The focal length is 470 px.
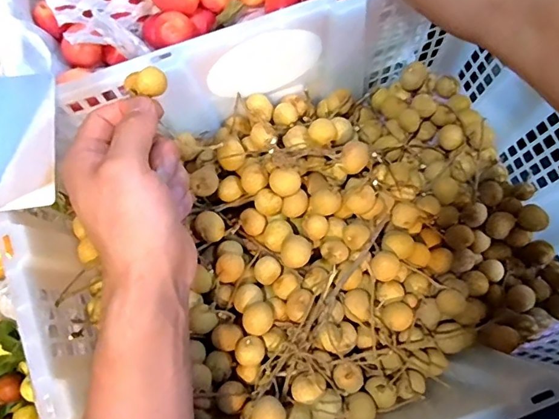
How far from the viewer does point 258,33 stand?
40.3cm

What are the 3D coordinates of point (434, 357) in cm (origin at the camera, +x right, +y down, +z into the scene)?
(14.0, 13.3, 41.2)

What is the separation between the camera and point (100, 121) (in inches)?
12.05

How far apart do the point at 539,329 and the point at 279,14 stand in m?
0.361

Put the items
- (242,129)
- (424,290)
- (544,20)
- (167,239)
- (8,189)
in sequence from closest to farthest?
(167,239)
(544,20)
(8,189)
(424,290)
(242,129)

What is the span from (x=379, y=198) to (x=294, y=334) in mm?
155

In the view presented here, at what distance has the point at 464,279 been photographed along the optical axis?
0.445 m

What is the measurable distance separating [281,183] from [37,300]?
209 millimetres

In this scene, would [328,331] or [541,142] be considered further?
[541,142]

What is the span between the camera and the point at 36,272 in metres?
0.362

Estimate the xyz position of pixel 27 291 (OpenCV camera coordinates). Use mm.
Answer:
(-181, 60, 347)

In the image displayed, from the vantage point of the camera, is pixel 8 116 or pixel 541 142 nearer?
pixel 8 116

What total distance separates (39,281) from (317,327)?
0.715 ft

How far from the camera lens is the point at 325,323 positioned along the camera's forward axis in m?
0.388

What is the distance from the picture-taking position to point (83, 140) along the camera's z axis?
29.4cm

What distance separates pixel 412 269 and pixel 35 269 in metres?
0.317

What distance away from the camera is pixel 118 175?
0.261 metres

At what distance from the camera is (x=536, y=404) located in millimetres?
305

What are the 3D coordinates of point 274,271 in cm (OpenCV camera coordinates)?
(-0.3, 5.5, 41.1)

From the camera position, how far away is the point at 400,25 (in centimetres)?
45.2

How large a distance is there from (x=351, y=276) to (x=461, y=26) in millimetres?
219

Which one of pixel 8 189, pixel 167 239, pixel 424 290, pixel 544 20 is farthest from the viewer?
pixel 424 290

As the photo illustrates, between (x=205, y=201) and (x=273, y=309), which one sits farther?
(x=205, y=201)
